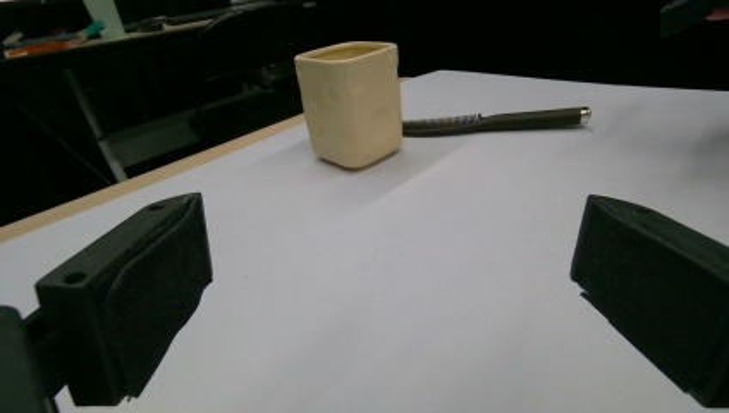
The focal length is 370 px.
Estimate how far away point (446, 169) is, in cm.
37.1
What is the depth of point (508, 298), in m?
0.223
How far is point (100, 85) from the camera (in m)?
1.456
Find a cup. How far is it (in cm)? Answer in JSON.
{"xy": [348, 78], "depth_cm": 33.2}
